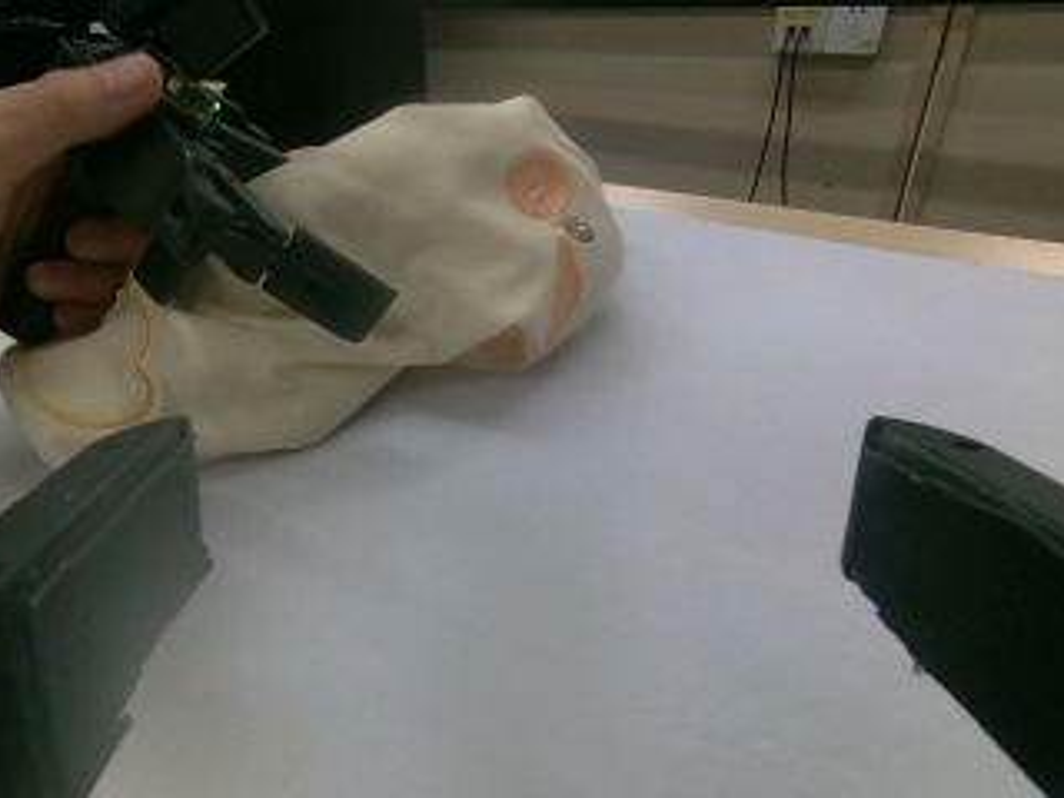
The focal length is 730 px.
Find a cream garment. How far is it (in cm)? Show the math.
Position in the image: (447, 194)
Endpoints: (5, 402), (600, 188)
Size in the image = √((600 − 5)² + (402 − 188)²) = 632 px
True size ≈ 22.8 cm
Depth = focal length × true size ÷ size in the image = 730 × 22.8 ÷ 632 = 26.3 cm
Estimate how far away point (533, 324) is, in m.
0.264
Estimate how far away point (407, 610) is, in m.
0.203
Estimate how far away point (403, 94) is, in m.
1.380
